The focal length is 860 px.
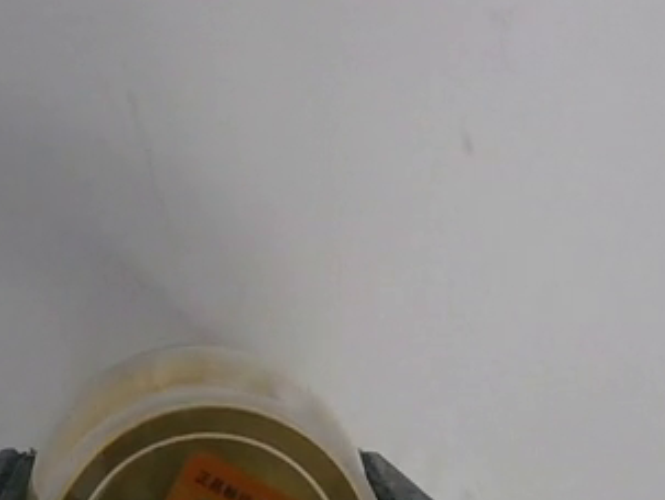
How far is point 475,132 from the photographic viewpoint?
22.0 cm

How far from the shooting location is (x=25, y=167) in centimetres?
18.6

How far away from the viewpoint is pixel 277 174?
204 mm

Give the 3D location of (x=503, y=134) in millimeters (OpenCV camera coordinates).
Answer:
(40, -27, 222)

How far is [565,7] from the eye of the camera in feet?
0.754

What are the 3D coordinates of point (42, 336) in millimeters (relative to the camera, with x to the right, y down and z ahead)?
(-64, 19, 184)

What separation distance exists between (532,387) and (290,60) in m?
0.098

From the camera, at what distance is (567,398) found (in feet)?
0.726

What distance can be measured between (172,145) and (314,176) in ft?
0.112

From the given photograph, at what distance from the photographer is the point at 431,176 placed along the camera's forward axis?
0.706 ft

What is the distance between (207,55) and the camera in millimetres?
201

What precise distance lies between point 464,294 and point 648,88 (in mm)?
72

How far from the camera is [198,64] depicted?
7.89 inches

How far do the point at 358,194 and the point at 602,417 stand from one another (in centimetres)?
8.4

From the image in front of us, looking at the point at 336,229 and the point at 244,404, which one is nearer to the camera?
the point at 244,404

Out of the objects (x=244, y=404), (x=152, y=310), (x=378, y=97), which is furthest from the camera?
(x=378, y=97)

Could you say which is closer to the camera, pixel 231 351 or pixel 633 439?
pixel 231 351

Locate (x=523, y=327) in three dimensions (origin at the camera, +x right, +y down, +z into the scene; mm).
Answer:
(46, 20, 219)

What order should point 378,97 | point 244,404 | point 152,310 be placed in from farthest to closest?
point 378,97 > point 152,310 > point 244,404

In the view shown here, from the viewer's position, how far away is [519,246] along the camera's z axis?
22.0 centimetres

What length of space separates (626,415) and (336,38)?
0.118 meters
